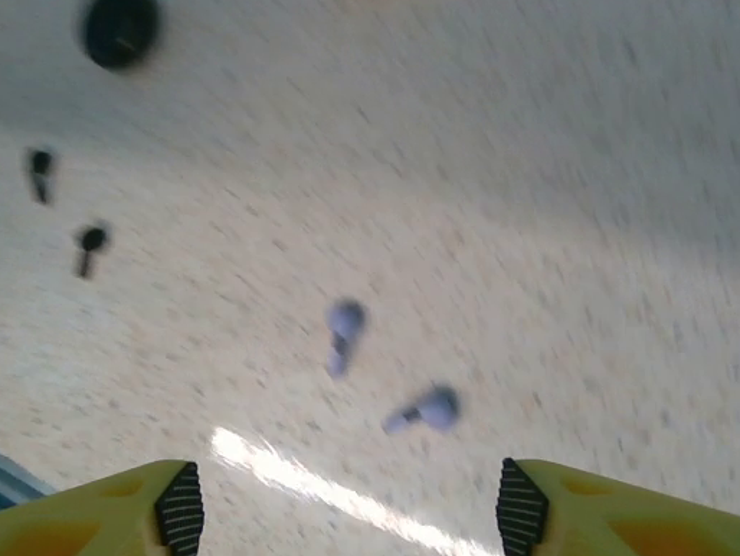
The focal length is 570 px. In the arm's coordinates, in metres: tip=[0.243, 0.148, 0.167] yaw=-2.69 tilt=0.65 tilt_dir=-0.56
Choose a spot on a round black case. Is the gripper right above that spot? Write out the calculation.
Round black case: at (118, 23)
Where the gripper would land: (487, 386)
Offset right in the image: about -0.186 m
Offset up in the image: about 0.190 m
Image right, in the arm's axes = (cos(yaw), sin(yaw)) = (cos(-2.69), sin(-2.69)) = (-0.900, -0.436)
Image up, in the arm's axes = (-sin(yaw), cos(yaw)) = (0.436, -0.900)
Move = offset right * image right + offset up * image up = -0.186 * (-0.900, -0.436) + 0.190 * (0.436, -0.900) = (0.250, -0.090) m
Target = tip + move = (0.243, 0.148) + (0.250, -0.090) = (0.493, 0.058) m
Length of the move = sqrt(0.250^2 + (-0.090)^2) = 0.266 m
Lined up (within 0.02 m)? 0.266 >= 0.02, so no
